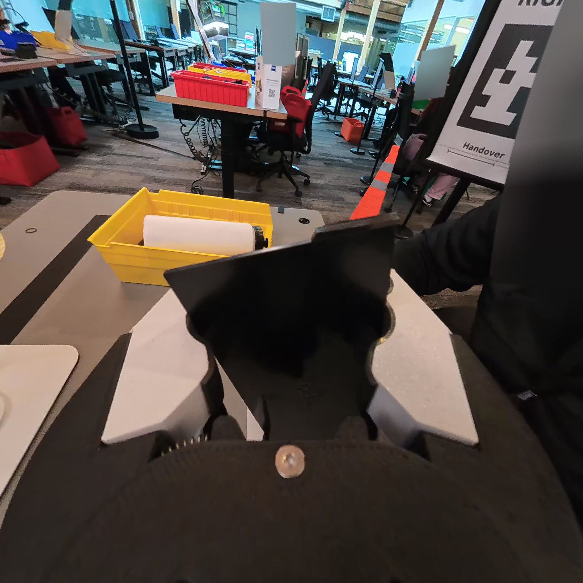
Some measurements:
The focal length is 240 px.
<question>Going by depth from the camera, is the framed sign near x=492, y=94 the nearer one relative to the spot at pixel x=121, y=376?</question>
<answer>nope</answer>
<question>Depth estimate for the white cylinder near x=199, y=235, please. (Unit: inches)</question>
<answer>17.0</answer>
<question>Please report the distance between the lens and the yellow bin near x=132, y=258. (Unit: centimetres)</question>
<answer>42.3</answer>
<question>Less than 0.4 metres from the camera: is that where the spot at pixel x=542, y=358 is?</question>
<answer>yep</answer>
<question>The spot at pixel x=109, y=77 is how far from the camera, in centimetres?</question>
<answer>323.3</answer>
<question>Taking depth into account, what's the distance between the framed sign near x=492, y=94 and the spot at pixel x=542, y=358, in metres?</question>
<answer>0.512</answer>
